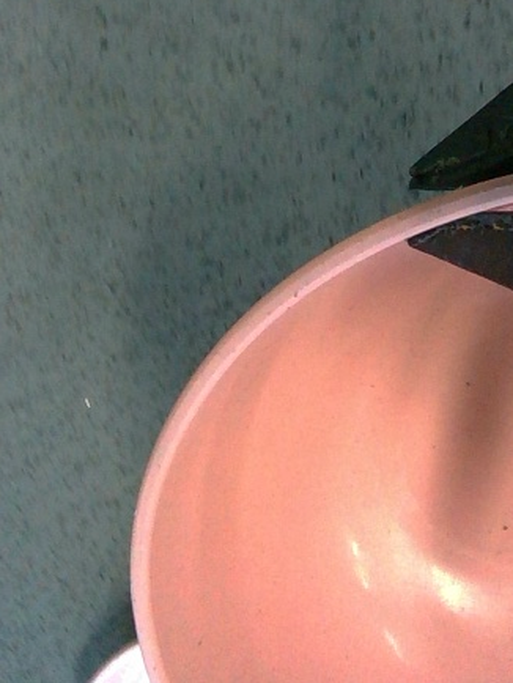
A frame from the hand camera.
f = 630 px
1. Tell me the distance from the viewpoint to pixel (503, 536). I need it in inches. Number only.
5.4
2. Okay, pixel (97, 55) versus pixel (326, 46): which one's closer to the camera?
pixel (326, 46)
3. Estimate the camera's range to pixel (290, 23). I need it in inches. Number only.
7.8
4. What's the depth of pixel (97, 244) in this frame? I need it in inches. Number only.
9.8
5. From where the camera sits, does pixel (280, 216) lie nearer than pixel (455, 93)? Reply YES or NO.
NO
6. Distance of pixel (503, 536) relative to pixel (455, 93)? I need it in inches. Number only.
5.1
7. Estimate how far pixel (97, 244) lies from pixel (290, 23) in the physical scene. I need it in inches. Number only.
4.4
